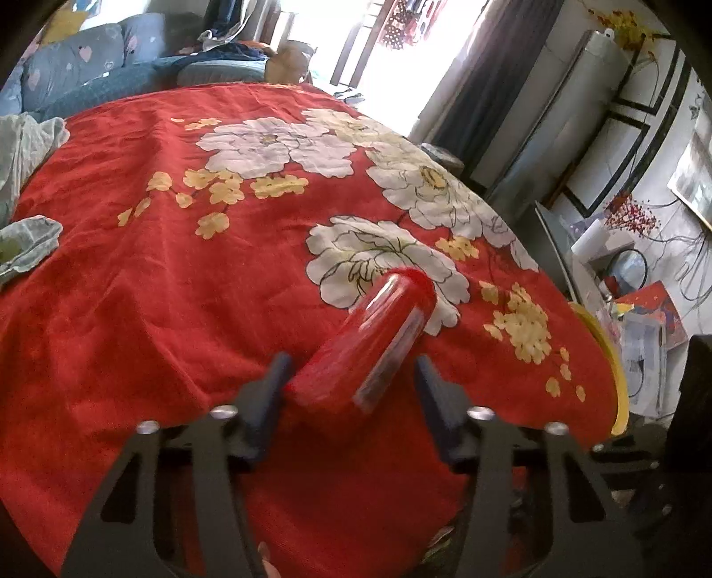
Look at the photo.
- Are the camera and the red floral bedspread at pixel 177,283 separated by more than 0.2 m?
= no
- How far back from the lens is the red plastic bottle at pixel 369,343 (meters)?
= 0.109
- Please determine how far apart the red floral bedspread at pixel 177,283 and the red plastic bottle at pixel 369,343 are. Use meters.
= 0.097
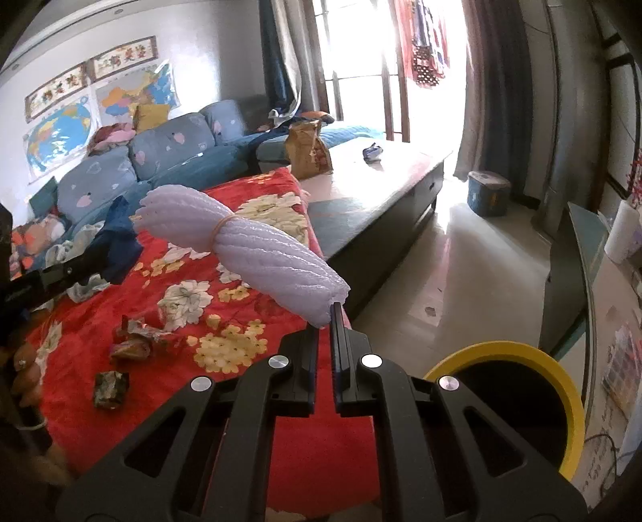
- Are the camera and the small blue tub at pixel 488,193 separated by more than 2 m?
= no
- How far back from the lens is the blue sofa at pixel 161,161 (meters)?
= 2.023
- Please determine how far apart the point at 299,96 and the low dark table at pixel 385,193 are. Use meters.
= 2.097
